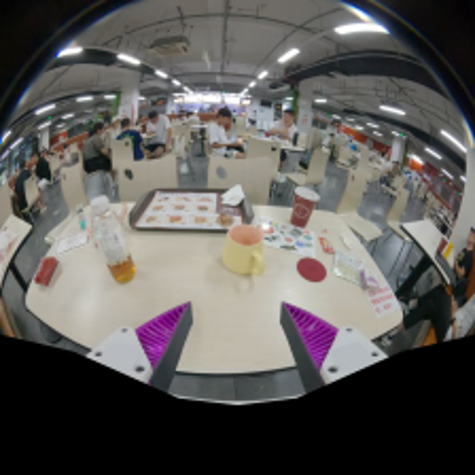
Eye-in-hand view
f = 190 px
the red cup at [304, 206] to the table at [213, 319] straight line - 46 centimeters
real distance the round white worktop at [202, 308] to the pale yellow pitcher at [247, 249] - 16 centimeters
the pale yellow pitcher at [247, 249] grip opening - 9 centimeters
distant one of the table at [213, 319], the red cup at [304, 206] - the red cup
